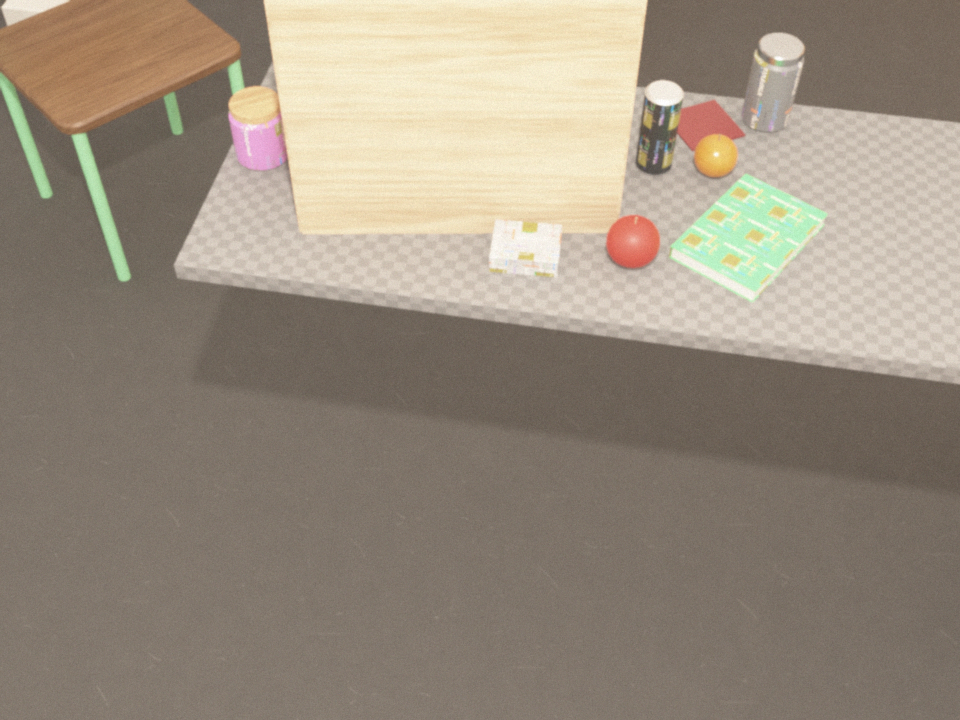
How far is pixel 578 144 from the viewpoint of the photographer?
4.983ft

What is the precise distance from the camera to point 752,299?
1.55 m

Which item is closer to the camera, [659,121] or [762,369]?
[659,121]

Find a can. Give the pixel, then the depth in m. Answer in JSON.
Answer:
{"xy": [658, 127], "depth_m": 1.644}

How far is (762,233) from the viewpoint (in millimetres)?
1610

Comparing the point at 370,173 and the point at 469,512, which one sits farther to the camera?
the point at 469,512

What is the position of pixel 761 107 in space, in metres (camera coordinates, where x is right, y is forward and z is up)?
(0.415, 1.744, 0.372)

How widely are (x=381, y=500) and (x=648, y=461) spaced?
55.4 centimetres

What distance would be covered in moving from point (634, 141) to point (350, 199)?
456 millimetres

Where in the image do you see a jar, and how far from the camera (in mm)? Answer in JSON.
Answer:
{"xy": [258, 128], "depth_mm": 1656}

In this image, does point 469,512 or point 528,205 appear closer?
point 528,205

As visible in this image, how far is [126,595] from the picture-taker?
88.03 inches

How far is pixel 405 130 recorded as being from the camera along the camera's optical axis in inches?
58.99

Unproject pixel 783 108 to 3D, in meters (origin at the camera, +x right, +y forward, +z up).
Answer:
(0.447, 1.743, 0.371)

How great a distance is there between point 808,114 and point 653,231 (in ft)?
1.40

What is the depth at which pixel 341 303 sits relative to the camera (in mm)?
2725

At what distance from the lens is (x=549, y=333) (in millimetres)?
2668

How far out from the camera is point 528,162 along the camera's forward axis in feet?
5.05

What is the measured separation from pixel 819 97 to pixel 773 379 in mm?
1035
